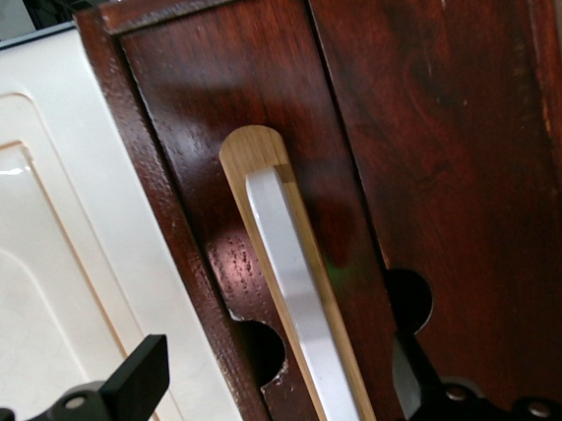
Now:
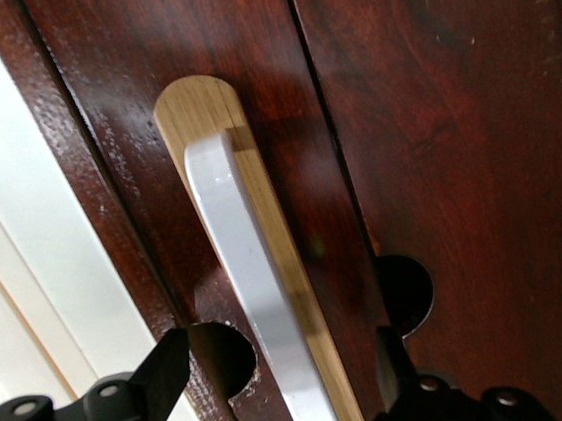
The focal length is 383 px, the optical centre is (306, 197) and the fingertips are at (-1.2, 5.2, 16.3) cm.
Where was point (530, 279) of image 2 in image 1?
[513, 293]
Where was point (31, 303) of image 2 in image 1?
[111, 298]
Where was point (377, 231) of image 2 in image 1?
[388, 249]
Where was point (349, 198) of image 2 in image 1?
[366, 222]
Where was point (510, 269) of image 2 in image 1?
[496, 283]
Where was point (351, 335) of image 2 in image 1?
[364, 336]
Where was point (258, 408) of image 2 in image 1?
[284, 396]
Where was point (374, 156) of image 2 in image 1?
[387, 190]
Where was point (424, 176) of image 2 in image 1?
[426, 206]
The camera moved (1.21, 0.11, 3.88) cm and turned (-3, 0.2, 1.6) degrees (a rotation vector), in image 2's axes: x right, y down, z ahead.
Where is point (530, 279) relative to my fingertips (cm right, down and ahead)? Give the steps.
Same point in image 1: (513, 293)
Lens distortion: small
Without the rotation = (513, 293) rotated by (3, -0.2, -1.6) degrees = (511, 266)
Shift in x = 511 - 530 = -19 px
Pixels from centre = 511 - 306 = 205 px
Depth = (focal length × move right - pixels from centre × move ahead) / shift = (383 × 1.21 - 205 × 3.88) / (-19) = (463.43 - 795.4) / (-19) = -331.97 / (-19) = 17.5 cm
Right of the camera ≈ 10.4 cm
Down from the camera ≈ 3.8 cm
From the fingertips = (right, down, depth) - fingertips = (10.4, 3.8, 17.5) - (-1.2, 5.2, 16.3) = (11.6, -1.4, 1.2) cm
Between the fingers? no
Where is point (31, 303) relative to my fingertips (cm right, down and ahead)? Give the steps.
Same point in image 1: (111, 298)
Lens distortion: small
Without the rotation = (111, 298) rotated by (3, -0.2, -1.6) degrees = (114, 282)
Shift in x = 114 - 31 = 83 px
Pixels from centre = 114 - 306 = -192 px
Depth = (focal length × move right - pixels from centre × move ahead) / shift = (383 × 1.21 - (-192) × 3.88) / 83 = (463.43 - (-744.96)) / 83 = 1208.39 / 83 = 14.6 cm
Right of the camera = (x - centre x) × depth / focal length = (31 - 306) × 14.6 / 383 = -10.5 cm
Down from the camera = (y - centre y) × depth / focal length = (303 - 197) × 14.6 / 383 = 4.0 cm
From the fingertips = (right, down, depth) - fingertips = (-10.5, 4.0, 14.6) - (-1.2, 5.2, 16.3) = (-9.3, -1.2, -1.7) cm
Between the fingers? no
